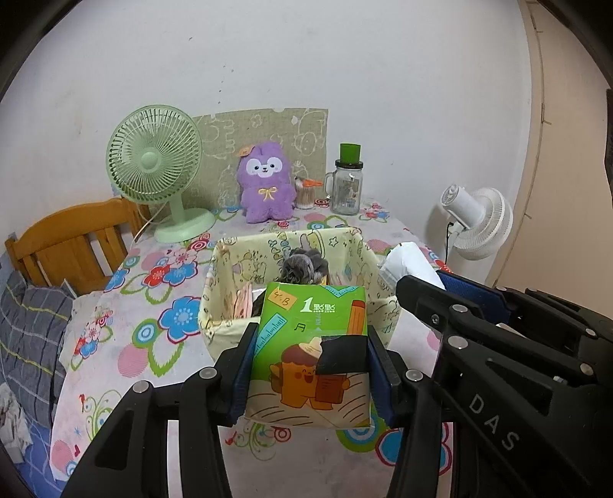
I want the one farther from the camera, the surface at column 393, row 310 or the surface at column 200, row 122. The surface at column 200, row 122 is the farther one.
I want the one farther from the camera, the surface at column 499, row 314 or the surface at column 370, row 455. The surface at column 370, row 455 is the farther one.
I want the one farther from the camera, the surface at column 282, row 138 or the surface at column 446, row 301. The surface at column 282, row 138 is the farther one.
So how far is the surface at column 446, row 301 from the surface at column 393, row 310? Roughly 5 in in a straight line.
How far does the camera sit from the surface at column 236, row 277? Close to 13 in.
